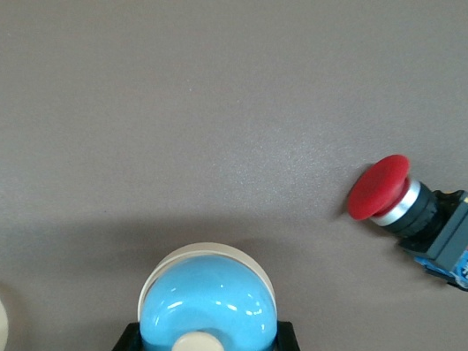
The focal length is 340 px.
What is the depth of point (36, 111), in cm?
18.4
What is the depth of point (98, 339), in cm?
18.8
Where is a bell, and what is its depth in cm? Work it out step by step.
Position in the image: (208, 310)
Edges: (140, 333), (276, 306)
Span in the image = √((276 − 140)² + (333 − 306)²) = 139 px
Physical span ≈ 5.4 cm
Distance from the camera = focal length × physical span / span in the image = 340 × 5.4 / 139 = 13.2 cm
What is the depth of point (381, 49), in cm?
18.2
